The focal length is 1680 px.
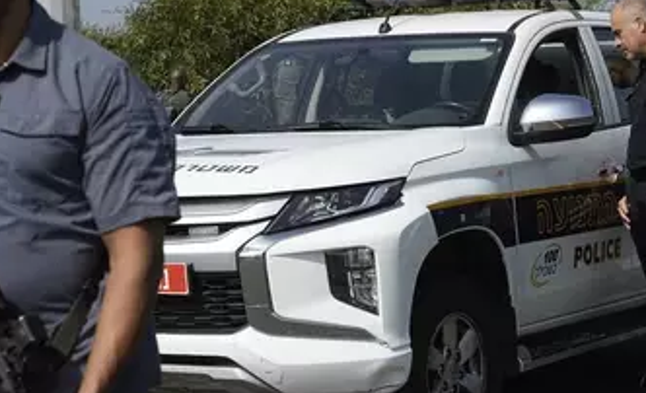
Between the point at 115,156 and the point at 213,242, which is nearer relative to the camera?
the point at 115,156

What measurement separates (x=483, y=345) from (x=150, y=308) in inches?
155

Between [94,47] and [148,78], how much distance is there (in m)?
16.5

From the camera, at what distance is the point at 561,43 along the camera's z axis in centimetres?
800

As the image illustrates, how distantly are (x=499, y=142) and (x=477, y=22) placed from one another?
983 millimetres

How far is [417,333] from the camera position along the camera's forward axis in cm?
649

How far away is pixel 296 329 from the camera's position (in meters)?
6.29

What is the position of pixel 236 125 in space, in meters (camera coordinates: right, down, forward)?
(-0.39, -0.32, 7.71)

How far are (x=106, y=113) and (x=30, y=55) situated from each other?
0.61ft

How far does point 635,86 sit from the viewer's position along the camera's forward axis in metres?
7.59

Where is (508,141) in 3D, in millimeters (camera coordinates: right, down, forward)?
(796, -238, 7191)

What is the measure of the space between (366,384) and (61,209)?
331 centimetres

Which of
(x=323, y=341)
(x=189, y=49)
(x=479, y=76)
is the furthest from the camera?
(x=189, y=49)

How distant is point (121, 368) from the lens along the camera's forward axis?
120 inches

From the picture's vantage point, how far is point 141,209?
3.09m

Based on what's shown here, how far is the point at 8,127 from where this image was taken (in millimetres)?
3108

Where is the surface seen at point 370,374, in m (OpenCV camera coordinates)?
(0.18, 0.67, 6.29)

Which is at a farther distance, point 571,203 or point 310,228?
point 571,203

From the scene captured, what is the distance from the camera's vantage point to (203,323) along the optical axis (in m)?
6.40

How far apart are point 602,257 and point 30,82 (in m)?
5.06

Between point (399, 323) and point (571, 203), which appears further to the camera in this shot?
point (571, 203)

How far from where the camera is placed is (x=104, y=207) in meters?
3.10

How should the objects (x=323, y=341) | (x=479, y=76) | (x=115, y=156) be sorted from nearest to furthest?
(x=115, y=156) < (x=323, y=341) < (x=479, y=76)
